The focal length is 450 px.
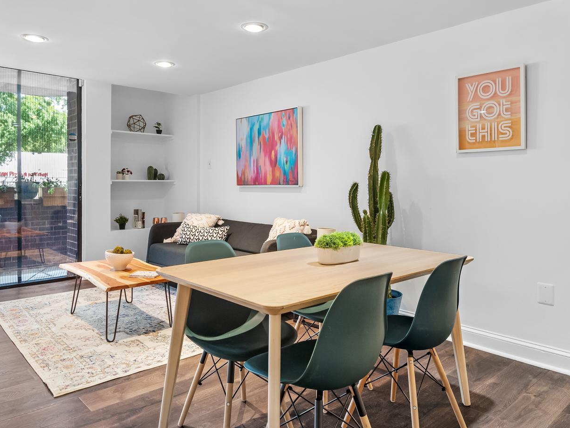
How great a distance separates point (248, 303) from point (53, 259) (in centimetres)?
449

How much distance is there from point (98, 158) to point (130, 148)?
0.69 meters

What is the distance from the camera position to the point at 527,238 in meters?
3.14

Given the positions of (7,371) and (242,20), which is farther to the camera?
(242,20)

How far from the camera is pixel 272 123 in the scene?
4945 mm

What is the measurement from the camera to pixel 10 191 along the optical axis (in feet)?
15.5

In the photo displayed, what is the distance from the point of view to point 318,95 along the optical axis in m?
4.50

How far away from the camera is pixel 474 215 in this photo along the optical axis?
133 inches

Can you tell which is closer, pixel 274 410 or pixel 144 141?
pixel 274 410

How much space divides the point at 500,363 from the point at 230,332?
2060mm

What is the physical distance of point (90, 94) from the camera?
5211 millimetres

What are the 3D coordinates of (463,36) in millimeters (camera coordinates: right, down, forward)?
(1313, -1307, 3401)

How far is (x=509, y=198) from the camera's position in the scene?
3208mm

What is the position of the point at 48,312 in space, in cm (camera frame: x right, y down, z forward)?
(-213, 89, 391)

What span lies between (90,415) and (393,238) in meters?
2.65

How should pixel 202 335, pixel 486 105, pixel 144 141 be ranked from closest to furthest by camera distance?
pixel 202 335, pixel 486 105, pixel 144 141

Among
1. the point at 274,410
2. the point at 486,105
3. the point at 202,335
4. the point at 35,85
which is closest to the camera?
the point at 274,410

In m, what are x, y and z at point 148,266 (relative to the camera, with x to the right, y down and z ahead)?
(-1.25, 0.48, 4.05)

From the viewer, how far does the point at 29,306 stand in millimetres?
4109

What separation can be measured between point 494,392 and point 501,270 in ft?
3.07

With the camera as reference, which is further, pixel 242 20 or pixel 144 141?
pixel 144 141

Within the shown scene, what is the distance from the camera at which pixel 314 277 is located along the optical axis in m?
1.91

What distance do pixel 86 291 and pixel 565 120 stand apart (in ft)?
14.9
